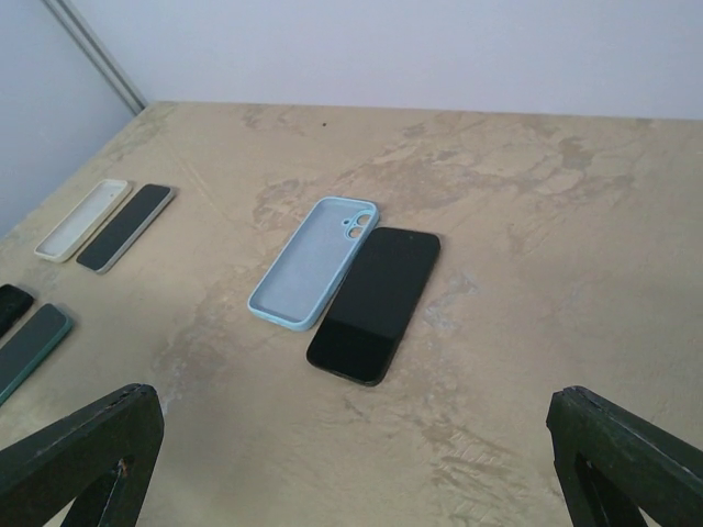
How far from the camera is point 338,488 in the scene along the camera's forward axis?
28.9 cm

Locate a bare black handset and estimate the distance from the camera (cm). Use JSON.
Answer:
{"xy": [376, 304], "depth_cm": 36.2}

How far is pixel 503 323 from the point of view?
324 millimetres

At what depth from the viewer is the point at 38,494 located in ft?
0.202

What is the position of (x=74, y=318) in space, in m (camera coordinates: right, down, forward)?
(-0.324, 0.067, 0.498)

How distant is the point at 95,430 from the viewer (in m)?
0.073

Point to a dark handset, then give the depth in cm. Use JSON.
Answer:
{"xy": [125, 226], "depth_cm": 57.1}

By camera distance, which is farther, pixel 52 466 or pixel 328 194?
pixel 328 194

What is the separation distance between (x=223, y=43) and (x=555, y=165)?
485 mm

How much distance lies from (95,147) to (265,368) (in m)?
0.682

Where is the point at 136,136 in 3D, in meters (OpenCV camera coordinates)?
(-0.383, -0.222, 0.760)

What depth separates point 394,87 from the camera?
20.64 inches

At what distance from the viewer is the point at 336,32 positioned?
19.78 inches

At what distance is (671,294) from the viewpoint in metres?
0.296

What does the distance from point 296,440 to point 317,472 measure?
0.100 ft

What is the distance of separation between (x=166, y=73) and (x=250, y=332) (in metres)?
0.572

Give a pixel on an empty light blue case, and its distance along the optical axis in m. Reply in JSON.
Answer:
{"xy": [315, 261], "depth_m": 0.420}

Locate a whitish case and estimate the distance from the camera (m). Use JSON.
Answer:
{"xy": [82, 219], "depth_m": 0.624}

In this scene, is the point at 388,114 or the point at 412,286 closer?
the point at 412,286

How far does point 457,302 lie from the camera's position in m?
0.347
